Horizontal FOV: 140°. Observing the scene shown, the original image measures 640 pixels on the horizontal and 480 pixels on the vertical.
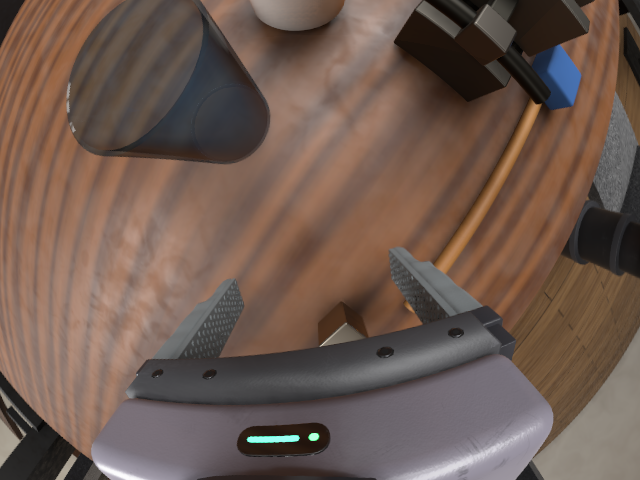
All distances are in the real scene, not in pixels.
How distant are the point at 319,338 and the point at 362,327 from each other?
0.04m

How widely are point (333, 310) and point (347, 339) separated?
3.7 cm

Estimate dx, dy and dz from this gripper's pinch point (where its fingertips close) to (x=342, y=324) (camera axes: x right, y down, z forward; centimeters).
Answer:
(2.3, 4.0, 1.9)

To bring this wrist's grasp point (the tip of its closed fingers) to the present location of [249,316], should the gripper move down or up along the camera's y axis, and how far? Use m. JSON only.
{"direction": "down", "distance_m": 0.047}

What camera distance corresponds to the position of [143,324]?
0.24m

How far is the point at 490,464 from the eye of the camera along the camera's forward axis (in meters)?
0.03

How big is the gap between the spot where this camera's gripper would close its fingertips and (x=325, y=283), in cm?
5.4

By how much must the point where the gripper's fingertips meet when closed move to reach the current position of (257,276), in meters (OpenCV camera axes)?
(-0.052, 0.005, 0.049)

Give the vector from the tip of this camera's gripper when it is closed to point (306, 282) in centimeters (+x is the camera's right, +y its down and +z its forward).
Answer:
(-0.8, 1.0, 5.1)

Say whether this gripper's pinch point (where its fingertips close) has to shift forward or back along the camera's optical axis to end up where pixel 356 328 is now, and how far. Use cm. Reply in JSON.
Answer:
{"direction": "forward", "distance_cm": 2.2}

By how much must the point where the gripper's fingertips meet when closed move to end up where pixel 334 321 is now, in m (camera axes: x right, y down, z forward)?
(0.017, 0.042, 0.034)

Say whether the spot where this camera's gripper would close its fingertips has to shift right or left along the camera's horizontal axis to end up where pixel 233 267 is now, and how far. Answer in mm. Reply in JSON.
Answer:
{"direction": "left", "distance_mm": 75}

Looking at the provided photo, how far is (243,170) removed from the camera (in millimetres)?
209

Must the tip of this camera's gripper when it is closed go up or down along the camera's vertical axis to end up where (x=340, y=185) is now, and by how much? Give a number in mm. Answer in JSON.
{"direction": "up", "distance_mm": 74}

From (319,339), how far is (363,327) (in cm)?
4.0

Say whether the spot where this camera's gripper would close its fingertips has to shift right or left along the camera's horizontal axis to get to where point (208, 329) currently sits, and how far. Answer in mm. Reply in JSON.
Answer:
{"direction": "left", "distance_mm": 55}

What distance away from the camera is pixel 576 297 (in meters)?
1.15

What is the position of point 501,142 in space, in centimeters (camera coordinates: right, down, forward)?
(18.2, -9.8, 20.6)

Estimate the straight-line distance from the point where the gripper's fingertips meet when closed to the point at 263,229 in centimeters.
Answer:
6.9

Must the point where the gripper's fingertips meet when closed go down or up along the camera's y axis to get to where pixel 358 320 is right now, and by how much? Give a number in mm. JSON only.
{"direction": "down", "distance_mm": 44}
